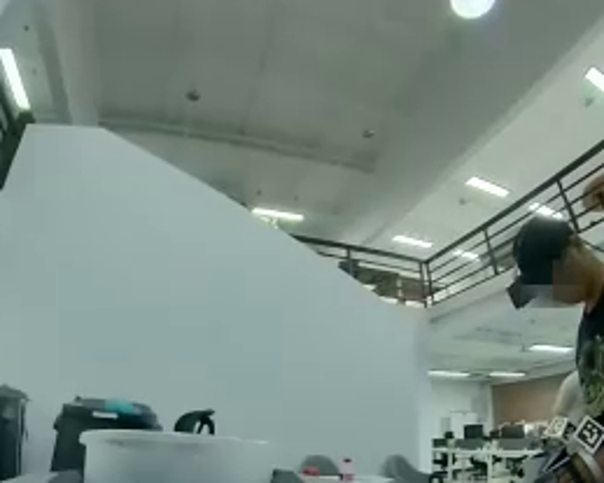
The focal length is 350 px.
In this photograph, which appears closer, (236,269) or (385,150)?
(236,269)

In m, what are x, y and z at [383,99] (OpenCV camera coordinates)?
(1.401, -2.323, 6.048)

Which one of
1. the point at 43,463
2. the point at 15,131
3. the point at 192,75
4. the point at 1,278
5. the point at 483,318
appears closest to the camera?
the point at 43,463

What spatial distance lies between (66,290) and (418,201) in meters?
5.856

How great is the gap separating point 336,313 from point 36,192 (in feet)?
9.380

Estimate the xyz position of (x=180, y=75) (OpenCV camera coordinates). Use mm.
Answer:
(-1756, -2700, 5285)

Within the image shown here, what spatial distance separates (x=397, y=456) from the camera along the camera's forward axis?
8.914ft

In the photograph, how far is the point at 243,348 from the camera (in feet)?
8.539

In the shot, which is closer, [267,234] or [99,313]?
[99,313]

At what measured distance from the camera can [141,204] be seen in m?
2.779

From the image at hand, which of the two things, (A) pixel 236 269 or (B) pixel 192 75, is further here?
(B) pixel 192 75

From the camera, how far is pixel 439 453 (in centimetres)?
689.1

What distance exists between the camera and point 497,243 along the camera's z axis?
522.8 centimetres

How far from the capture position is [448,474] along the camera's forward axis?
6448mm

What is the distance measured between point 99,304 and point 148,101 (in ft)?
14.817

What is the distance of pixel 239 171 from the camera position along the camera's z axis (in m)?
7.188

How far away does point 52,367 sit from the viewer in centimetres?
190.5

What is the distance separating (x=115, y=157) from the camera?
2.890m

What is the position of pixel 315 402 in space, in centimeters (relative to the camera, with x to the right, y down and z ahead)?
(16.2, 125.5, 269.2)

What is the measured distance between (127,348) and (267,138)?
208.74 inches

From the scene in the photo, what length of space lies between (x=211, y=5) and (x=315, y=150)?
3329mm

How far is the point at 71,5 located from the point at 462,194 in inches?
283.87

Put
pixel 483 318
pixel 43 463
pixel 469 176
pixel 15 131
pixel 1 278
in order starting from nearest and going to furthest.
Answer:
pixel 43 463 → pixel 1 278 → pixel 15 131 → pixel 483 318 → pixel 469 176
